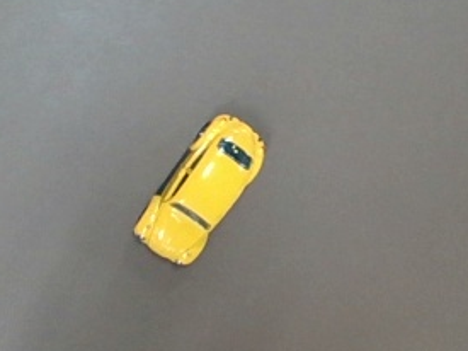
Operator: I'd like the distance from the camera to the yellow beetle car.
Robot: I'd estimate 0.44 metres.
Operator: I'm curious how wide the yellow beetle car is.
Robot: My estimate is 0.05 metres.
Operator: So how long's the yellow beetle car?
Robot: Estimated 0.11 metres.
